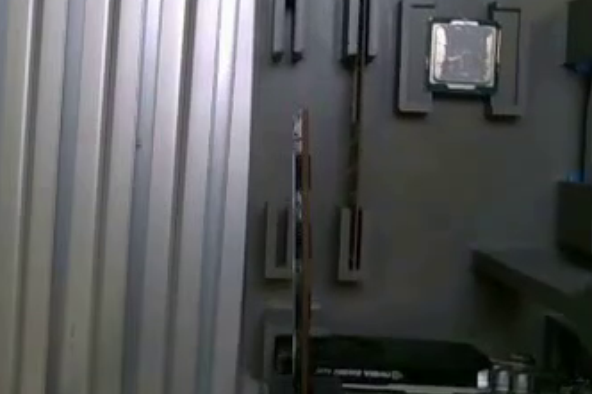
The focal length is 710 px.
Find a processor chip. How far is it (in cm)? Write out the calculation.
Pixel: (460, 61)
Edge pixels: (461, 91), (464, 20)
Size in the image = √((464 − 461)² + (91 − 20)²) = 71 px
Real size ≈ 3.5 cm
Distance = focal length × real size / size in the image = 710 × 3.5 / 71 = 35.0 cm
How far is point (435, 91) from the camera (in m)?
0.35
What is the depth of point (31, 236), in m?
0.37
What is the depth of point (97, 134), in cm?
36.4
